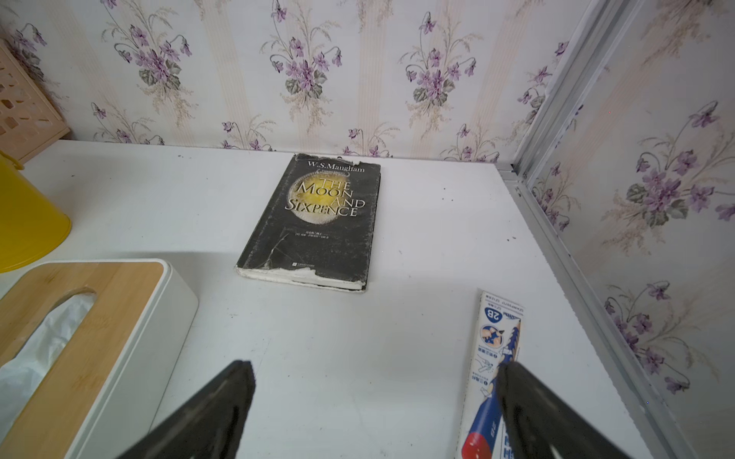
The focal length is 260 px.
how far is the hand from the black book at the finger tips
Answer in inches. A rough figure will do.
9
